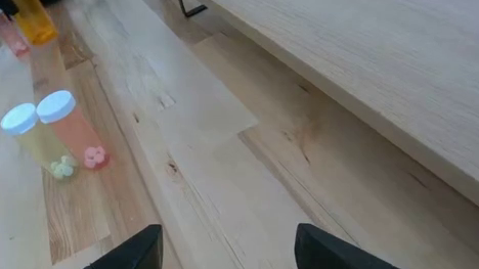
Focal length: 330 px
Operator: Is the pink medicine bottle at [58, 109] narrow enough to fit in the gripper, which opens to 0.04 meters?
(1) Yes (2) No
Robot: 1
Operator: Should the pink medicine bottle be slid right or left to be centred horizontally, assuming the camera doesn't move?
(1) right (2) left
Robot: 1
